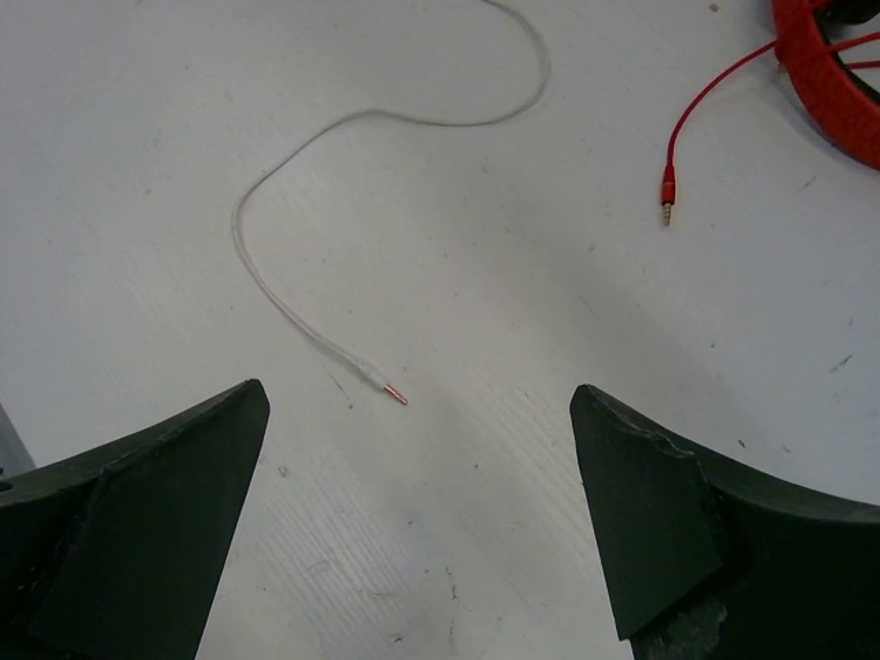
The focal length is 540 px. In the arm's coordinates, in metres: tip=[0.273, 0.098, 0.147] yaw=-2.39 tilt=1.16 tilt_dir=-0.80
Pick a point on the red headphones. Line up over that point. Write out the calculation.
Red headphones: at (842, 102)
Spot straight below the gripper: (439, 440)
Error right in the picture ≈ 0.211 m
Error up in the picture ≈ 0.172 m
Picture right, in the arm's axes = (cos(yaw), sin(yaw)) = (cos(-2.39), sin(-2.39)) = (-0.731, -0.683)
Picture up, in the arm's axes = (-sin(yaw), cos(yaw)) = (0.683, -0.731)
Move = error right * picture right + error up * picture up = 0.211 * (-0.731, -0.683) + 0.172 * (0.683, -0.731) = (-0.037, -0.270) m
New position = tip + move = (0.273, 0.098) + (-0.037, -0.270) = (0.236, -0.172) m
Distance to move = sqrt((-0.037)^2 + (-0.270)^2) = 0.273 m
Already lined up (within 0.02 m)? 0.273 >= 0.02, so no
